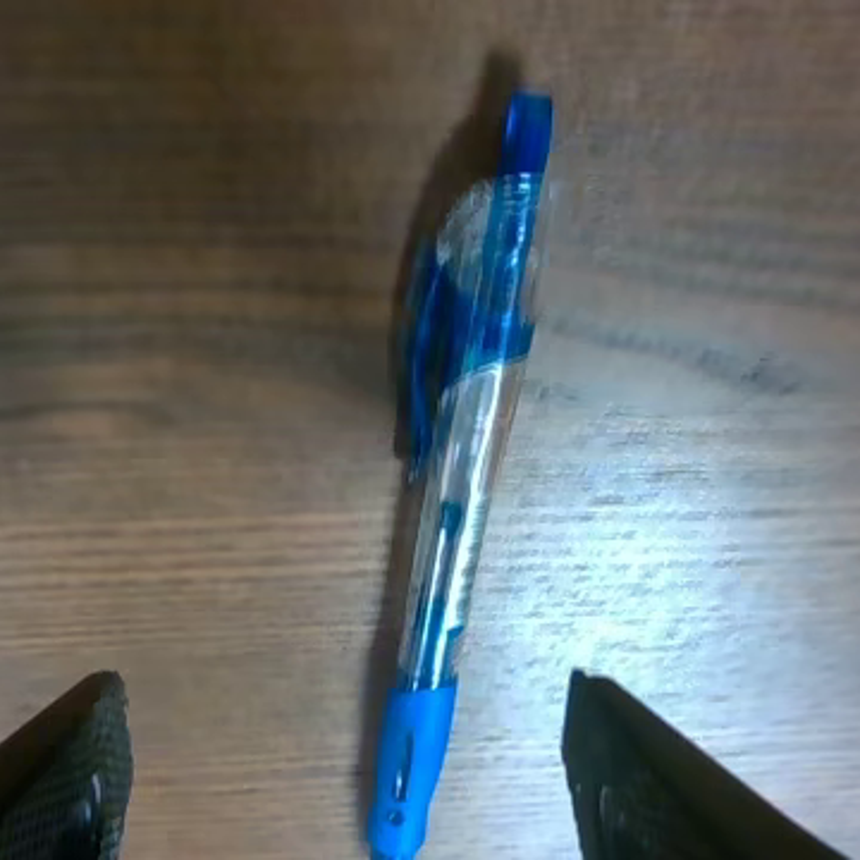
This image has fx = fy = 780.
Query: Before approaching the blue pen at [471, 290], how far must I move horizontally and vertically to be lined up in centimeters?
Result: 1.6 to the right and 4.5 up
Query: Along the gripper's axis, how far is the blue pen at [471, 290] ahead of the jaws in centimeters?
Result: 3.1
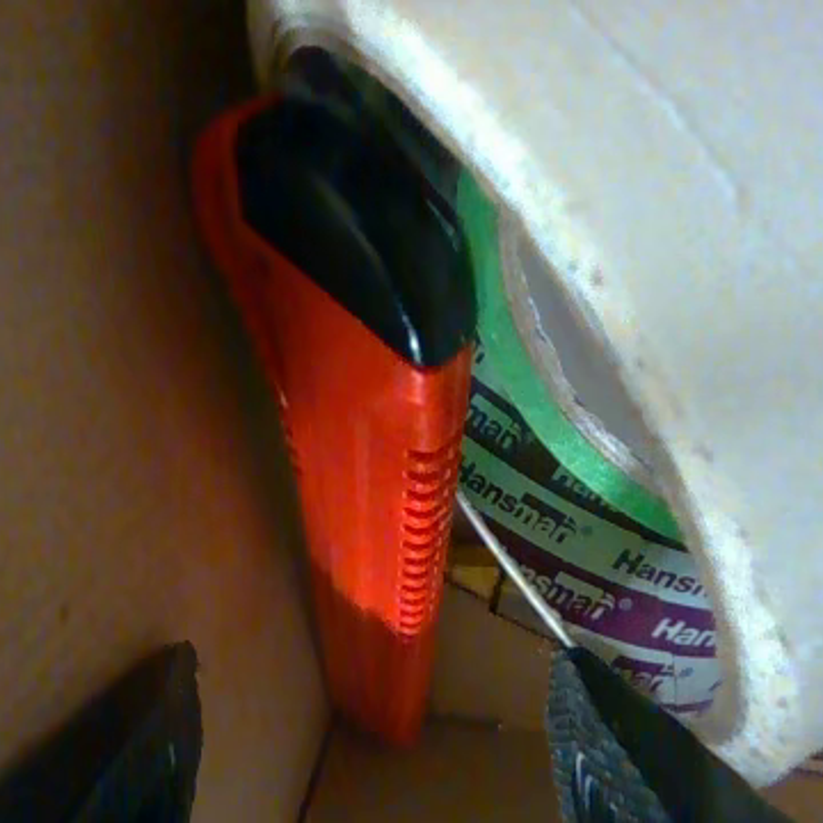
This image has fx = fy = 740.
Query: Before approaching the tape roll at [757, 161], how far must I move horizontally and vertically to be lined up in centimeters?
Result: 3.0 to the right and 6.5 up
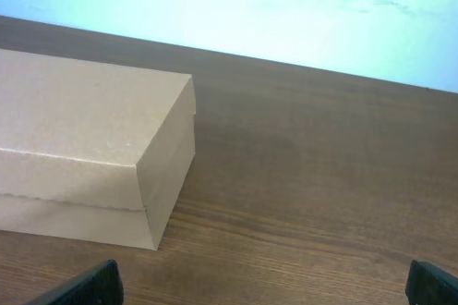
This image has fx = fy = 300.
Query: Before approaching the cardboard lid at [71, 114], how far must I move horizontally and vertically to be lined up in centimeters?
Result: 14.7 to the left and 1.4 up
